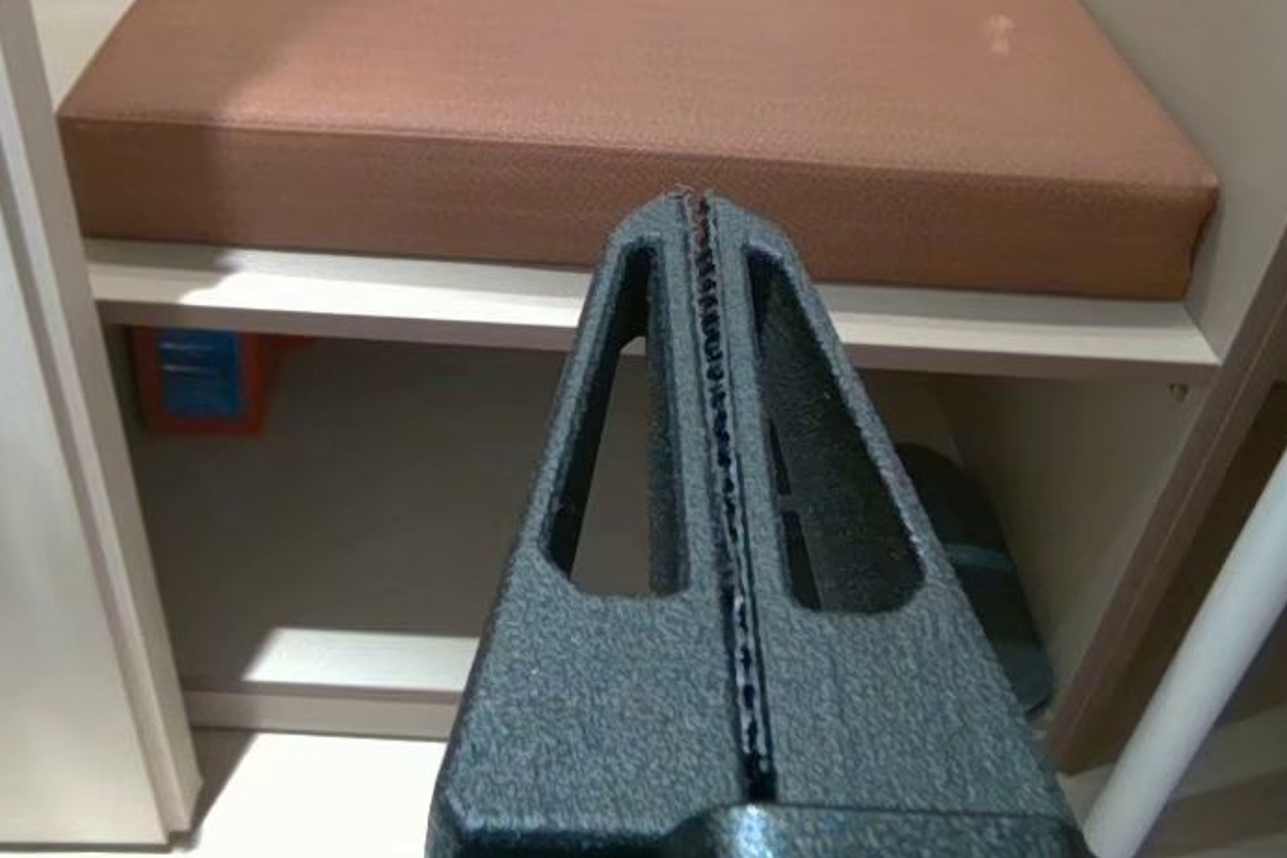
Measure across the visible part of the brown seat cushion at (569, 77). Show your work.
True size ≈ 67.9 cm
Edge pixels: (101, 50), (1163, 112)
Size in the image = √((1163 − 101)² + (112 − 50)²) = 1064 px
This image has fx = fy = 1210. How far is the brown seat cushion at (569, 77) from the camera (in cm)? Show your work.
Depth = focal length × true size ÷ size in the image = 1210 × 67.9 ÷ 1064 = 77.2 cm
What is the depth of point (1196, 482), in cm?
76.4
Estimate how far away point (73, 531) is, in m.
0.676
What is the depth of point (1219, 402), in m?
0.726
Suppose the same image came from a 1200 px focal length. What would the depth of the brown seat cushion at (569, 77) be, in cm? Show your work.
Depth = focal length × true size ÷ size in the image = 1200 × 67.9 ÷ 1064 = 76.6 cm
